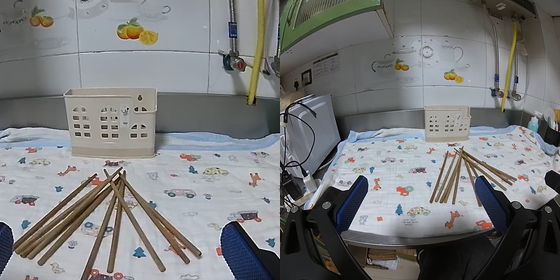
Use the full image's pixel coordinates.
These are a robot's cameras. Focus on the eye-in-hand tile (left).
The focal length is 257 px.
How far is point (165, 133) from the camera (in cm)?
66.4
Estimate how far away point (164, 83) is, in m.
0.630
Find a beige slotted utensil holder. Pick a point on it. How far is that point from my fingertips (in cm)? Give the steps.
Where the fingertips would meet: at (116, 222), depth ≈ 12.9 cm
Beige slotted utensil holder: at (111, 122), depth ≈ 53.5 cm
Ahead = object depth - fingertip depth = 53.5 - 12.9 = 40.6 cm
Right of the fingertips ≈ -0.7 cm
Down from the fingertips ≈ -9.9 cm
Total distance = √(ahead² + right² + down²) = √(40.6² + (-0.7)² + (-9.9)²) = 41.8 cm
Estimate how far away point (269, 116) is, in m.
0.612
